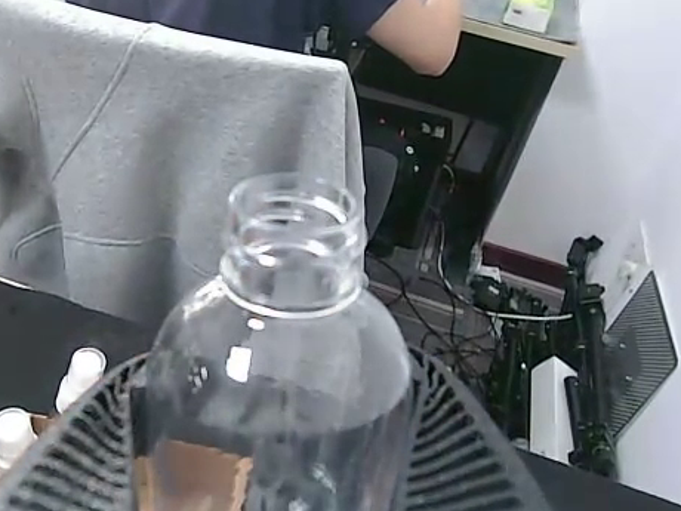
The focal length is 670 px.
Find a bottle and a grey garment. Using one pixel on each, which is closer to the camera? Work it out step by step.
Bottle: pixel (279, 382), depth ~ 10.9 cm
Grey garment: pixel (101, 132), depth ~ 70.4 cm
Depths: 10.9 < 70.4
Closer to the camera: bottle
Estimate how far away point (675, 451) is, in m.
0.972
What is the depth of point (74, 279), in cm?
80.9
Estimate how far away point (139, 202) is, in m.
0.733
